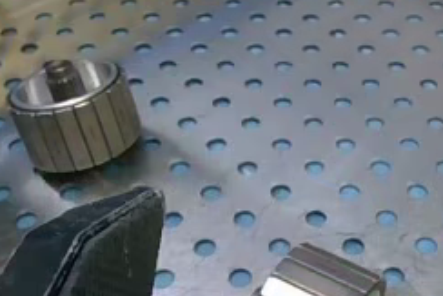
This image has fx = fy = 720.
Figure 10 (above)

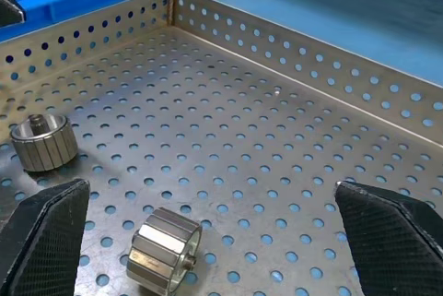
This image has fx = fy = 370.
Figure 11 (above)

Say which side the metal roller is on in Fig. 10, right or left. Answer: Left.
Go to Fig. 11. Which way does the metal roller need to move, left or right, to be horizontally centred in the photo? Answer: Right.
